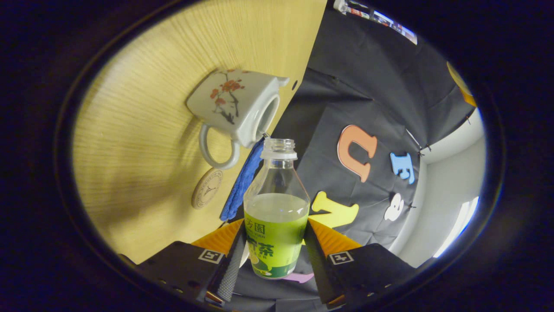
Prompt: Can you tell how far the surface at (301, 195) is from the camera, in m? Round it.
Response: Roughly 0.11 m from the viewpoint.

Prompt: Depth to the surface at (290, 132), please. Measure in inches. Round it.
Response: Somewhere near 28 in.

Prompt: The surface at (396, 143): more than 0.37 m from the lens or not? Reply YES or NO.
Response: YES

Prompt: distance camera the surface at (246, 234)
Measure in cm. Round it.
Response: 12 cm.

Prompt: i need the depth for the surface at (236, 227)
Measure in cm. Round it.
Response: Roughly 11 cm.

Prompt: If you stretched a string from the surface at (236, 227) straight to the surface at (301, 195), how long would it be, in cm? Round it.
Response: 7 cm

